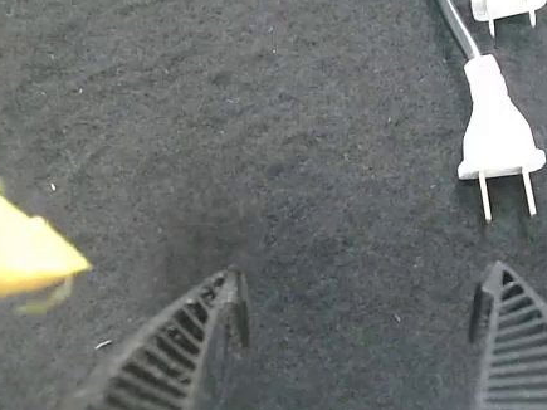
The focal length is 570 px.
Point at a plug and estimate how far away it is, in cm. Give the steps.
Location: (499, 147)
Endpoints: (464, 137), (534, 141)
Span in the image = sqrt((534 - 464)^2 + (141 - 137)^2) = 70 px
Actual span: about 2.0 cm
Depth = focal length * actual span / span in the image = 570 * 2.0 / 70 = 16.3 cm
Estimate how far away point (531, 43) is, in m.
0.199
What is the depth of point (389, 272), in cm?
16.8
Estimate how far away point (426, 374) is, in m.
0.159
